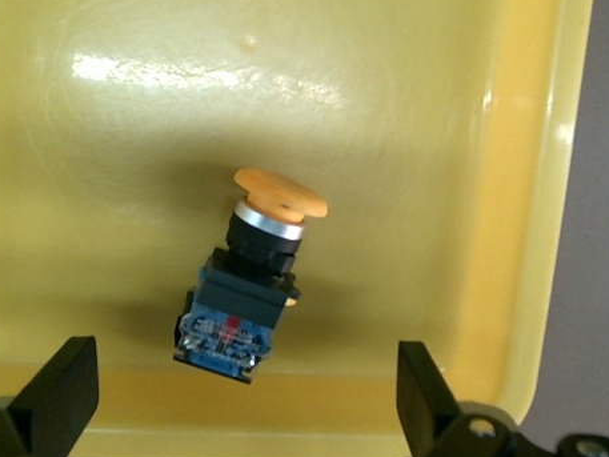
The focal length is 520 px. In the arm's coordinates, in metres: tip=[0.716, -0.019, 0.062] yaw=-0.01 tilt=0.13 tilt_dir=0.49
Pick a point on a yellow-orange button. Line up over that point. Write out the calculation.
Yellow-orange button: pixel (248, 271)
Going straight down, the gripper lands at: (246, 317)
Error right in the image ≈ 0.002 m
Error up in the image ≈ 0.018 m
Image right, in the arm's axes = (cos(yaw), sin(yaw)) = (cos(-0.01), sin(-0.01)) = (1.000, -0.010)
Image up, in the arm's axes = (-sin(yaw), cos(yaw)) = (0.010, 1.000)
Move = error right × image right + error up × image up = 0.002 × (1.000, -0.010) + 0.018 × (0.010, 1.000) = (0.002, 0.018) m
New position = tip + move = (0.716, -0.019) + (0.002, 0.018) = (0.718, -0.001) m
Distance to move = √(0.002² + 0.018²) = 0.018 m
Lined up before moving (within 0.02 m)? 0.018 < 0.02, so yes
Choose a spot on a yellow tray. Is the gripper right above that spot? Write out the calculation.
Yellow tray: pixel (124, 4)
Going straight down, the gripper lands at: (246, 317)
Error right in the image ≈ -0.045 m
Error up in the image ≈ 0.124 m
Image right, in the arm's axes = (cos(yaw), sin(yaw)) = (cos(-0.01), sin(-0.01)) = (1.000, -0.010)
Image up, in the arm's axes = (-sin(yaw), cos(yaw)) = (0.010, 1.000)
Move = error right × image right + error up × image up = -0.045 × (1.000, -0.010) + 0.124 × (0.010, 1.000) = (-0.044, 0.124) m
New position = tip + move = (0.716, -0.019) + (-0.044, 0.124) = (0.672, 0.105) m
Distance to move = √((-0.044)² + 0.124²) = 0.132 m
Lined up (within 0.02 m)? 0.132 ≥ 0.02, so no
